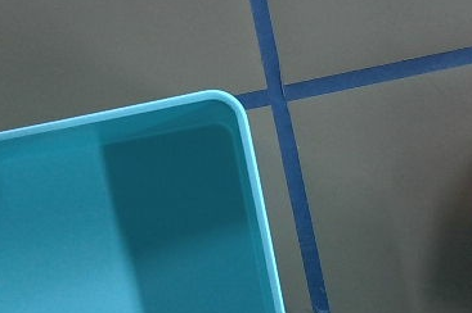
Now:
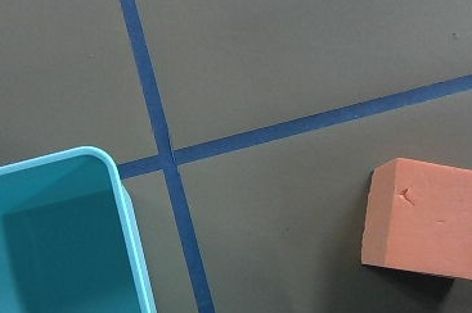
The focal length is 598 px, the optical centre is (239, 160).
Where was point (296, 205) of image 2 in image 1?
[414, 152]
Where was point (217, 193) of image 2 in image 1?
[329, 134]
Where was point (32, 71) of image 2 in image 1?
out of view
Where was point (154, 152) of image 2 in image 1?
[263, 85]
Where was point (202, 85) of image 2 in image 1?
[319, 12]
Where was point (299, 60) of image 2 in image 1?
out of view
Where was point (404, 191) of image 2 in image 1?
out of view
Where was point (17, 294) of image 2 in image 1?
[116, 226]
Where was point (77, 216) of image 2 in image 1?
[180, 150]
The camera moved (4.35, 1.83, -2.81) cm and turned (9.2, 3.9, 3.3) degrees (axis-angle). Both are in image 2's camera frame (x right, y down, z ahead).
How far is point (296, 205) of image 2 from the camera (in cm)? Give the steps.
In image 1: (414, 152)
Lens distortion: small
Without the rotation = (414, 152) rotated by (-9.2, -3.9, -3.3) degrees = (374, 239)
Parallax in x = 374 − 296 = 78 px
Pixels from centre = 374 − 239 = 135 px
Depth = (focal length × move right − pixels from centre × move ahead) / parallax = (598 × 4.35 − 135 × (-2.81)) / 78 = (2601.3 − (-379.35)) / 78 = 2980.65 / 78 = 38.2 cm
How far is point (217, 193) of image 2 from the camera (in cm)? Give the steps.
In image 1: (329, 134)
Lens distortion: small
Without the rotation = (329, 134) rotated by (-9.2, -3.9, -3.3) degrees = (289, 226)
Parallax in x = 289 − 217 = 72 px
Pixels from centre = 289 − 239 = 50 px
Depth = (focal length × move right − pixels from centre × move ahead) / parallax = (598 × 4.35 − 50 × (-2.81)) / 72 = (2601.3 − (-140.5)) / 72 = 2741.8 / 72 = 38.1 cm
